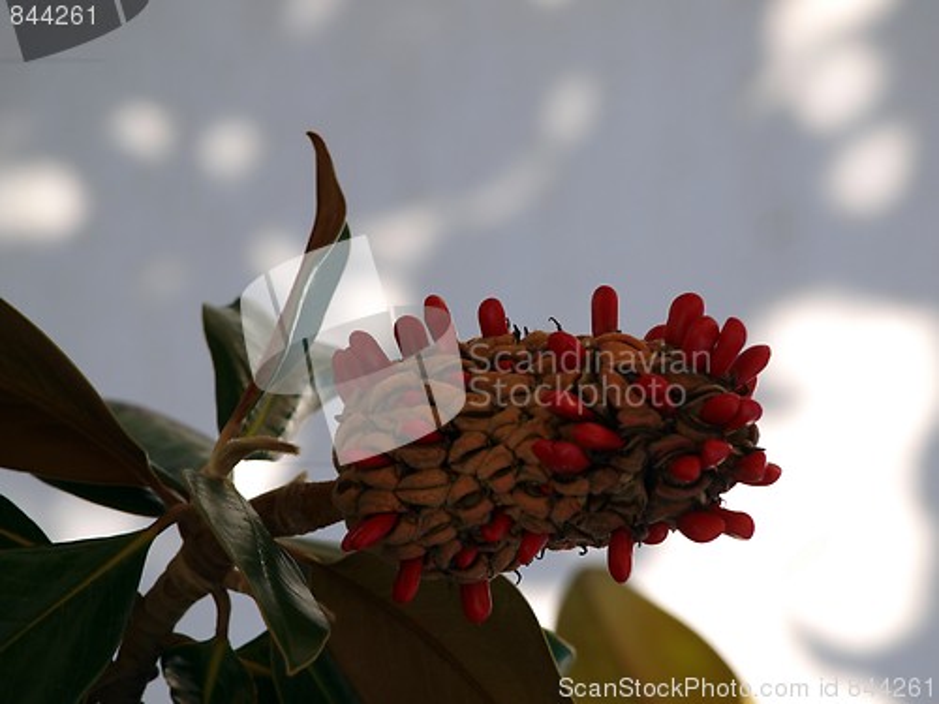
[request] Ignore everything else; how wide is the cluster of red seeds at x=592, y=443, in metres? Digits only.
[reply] 0.053
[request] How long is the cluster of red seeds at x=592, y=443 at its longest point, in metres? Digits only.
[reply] 0.087
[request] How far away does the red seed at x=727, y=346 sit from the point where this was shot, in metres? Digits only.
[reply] 0.421
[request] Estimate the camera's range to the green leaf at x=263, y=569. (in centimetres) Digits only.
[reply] 41.8
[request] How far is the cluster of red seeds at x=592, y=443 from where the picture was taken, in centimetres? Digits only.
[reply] 40.7
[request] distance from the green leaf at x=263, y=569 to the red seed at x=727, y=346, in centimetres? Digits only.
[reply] 10.6
